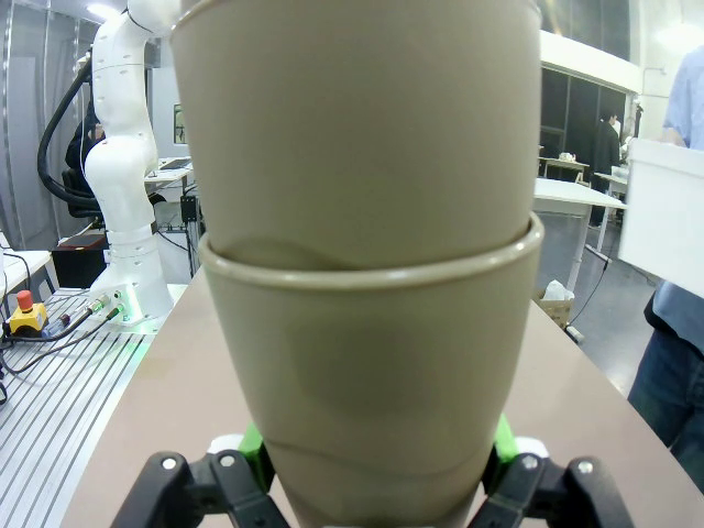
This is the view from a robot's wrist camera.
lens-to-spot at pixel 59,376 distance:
58.8 centimetres
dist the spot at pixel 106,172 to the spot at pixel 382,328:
72.9 centimetres
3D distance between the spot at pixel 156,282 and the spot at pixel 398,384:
85.3 centimetres
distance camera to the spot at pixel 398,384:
6.7 centimetres
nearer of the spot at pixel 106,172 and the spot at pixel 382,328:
the spot at pixel 382,328
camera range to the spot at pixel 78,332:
71.5 centimetres
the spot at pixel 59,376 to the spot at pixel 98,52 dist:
62.8 centimetres
